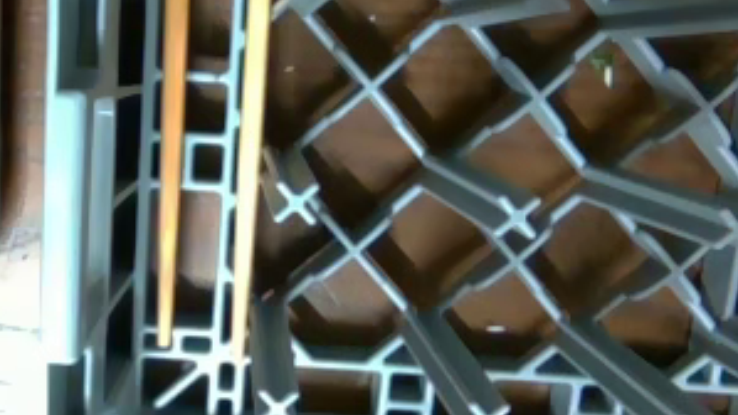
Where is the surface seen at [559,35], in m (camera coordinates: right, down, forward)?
(0.061, -0.057, 0.285)

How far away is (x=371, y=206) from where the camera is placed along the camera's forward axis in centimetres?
29.0

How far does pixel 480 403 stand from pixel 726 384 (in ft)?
0.444

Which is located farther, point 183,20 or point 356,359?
point 356,359

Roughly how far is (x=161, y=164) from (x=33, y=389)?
0.103 m

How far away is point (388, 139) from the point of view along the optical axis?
28.7 cm

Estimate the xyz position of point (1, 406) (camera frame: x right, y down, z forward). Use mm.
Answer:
(-138, 75, 281)

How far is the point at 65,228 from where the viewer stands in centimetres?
17.7

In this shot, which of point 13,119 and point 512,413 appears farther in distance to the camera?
point 512,413

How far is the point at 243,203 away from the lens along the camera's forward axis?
26.2 cm

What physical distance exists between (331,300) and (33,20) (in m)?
0.144

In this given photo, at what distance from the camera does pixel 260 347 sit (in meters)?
0.239

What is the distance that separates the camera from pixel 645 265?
0.303 metres

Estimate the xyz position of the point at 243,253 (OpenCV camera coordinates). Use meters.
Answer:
(-0.042, 0.015, 0.266)

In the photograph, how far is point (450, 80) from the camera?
28.7 centimetres

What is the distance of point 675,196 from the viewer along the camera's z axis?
231 millimetres

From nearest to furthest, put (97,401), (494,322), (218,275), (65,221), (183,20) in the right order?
(65,221) < (97,401) < (183,20) < (218,275) < (494,322)

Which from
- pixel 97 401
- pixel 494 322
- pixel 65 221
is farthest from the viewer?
pixel 494 322

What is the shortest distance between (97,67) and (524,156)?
0.526ft

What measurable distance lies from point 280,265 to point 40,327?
0.117 m

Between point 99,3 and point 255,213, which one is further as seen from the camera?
point 255,213

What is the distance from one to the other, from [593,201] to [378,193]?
69mm

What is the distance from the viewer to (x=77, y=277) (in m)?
0.180
